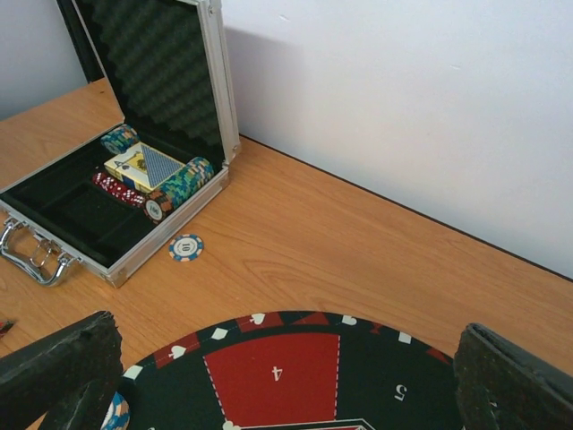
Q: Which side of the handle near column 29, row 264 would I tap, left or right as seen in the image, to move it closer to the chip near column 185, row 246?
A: left
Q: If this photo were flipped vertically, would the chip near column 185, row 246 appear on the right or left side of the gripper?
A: left
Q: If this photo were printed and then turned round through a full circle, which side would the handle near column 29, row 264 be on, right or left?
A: left
